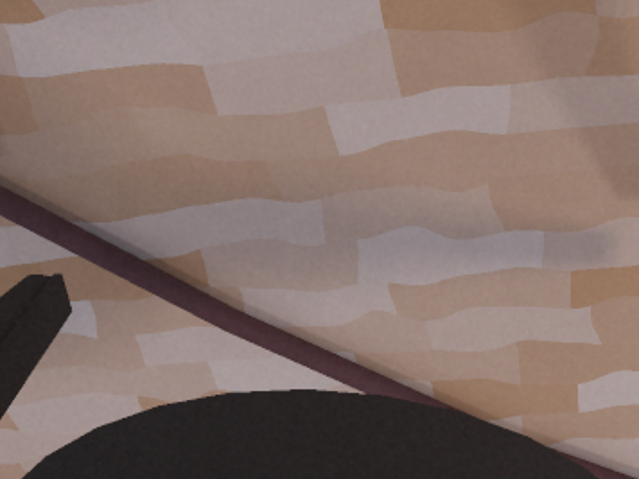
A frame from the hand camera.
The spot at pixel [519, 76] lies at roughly 123 millimetres from the camera.
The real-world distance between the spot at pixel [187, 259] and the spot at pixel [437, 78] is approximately 63 millimetres.
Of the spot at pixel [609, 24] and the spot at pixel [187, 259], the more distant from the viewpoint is the spot at pixel [187, 259].
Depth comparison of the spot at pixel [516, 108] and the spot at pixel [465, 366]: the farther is the spot at pixel [465, 366].
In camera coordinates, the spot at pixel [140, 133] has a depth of 143 millimetres.
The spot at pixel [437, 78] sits 126 millimetres from the camera.
